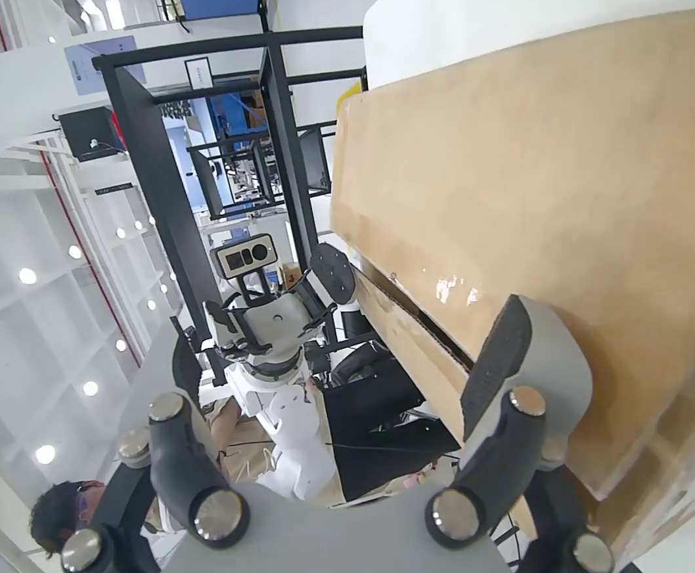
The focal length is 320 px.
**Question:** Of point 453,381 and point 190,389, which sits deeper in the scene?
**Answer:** point 453,381

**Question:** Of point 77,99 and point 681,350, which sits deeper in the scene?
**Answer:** point 77,99

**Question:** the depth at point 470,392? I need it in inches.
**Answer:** 3.4 inches

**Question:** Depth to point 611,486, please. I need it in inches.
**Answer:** 3.1 inches

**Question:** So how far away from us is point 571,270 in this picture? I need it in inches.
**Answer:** 3.4 inches

